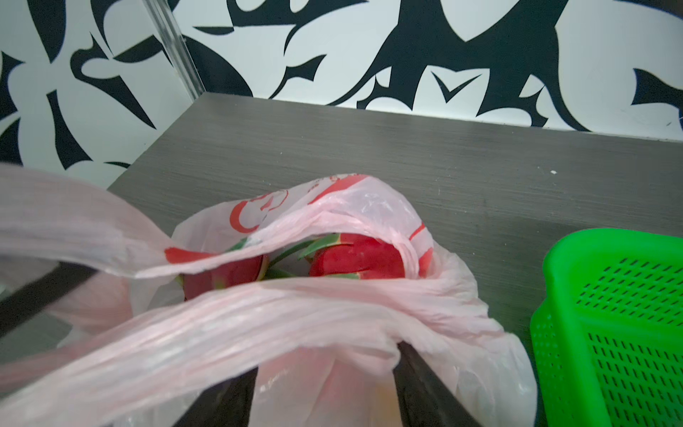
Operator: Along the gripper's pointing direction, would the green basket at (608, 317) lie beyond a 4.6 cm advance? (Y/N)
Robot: Y
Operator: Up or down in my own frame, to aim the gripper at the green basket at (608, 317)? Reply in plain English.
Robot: In the gripper frame, pointing straight at the green basket at (608, 317) requires the gripper to move down.
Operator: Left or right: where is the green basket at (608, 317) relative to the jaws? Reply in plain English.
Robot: To bring the tool in line with the green basket at (608, 317), nudge it right.
